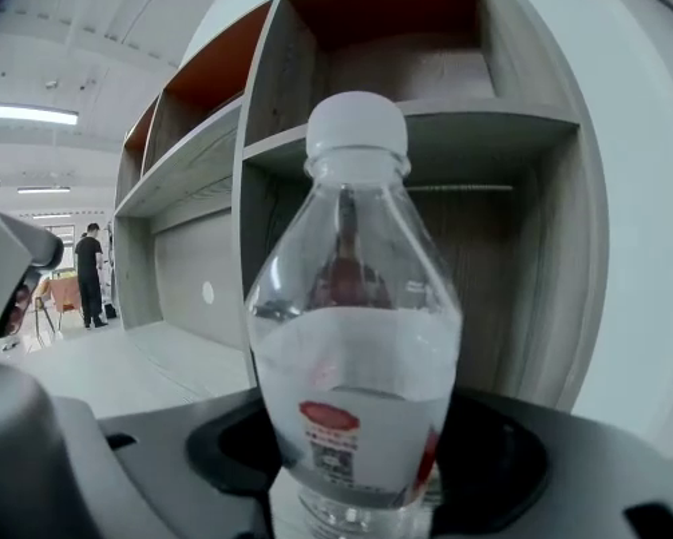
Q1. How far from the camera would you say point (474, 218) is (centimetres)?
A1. 20.2 cm

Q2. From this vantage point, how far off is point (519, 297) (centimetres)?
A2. 16.1 cm

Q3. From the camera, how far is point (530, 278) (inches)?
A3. 5.5 in

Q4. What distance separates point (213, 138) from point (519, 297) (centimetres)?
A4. 39.1 cm

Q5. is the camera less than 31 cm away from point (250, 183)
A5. Yes

